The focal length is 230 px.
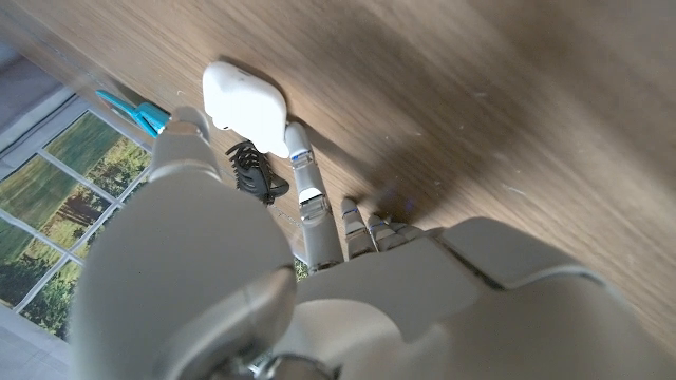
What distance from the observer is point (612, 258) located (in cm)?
10.6

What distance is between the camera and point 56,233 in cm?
47.5
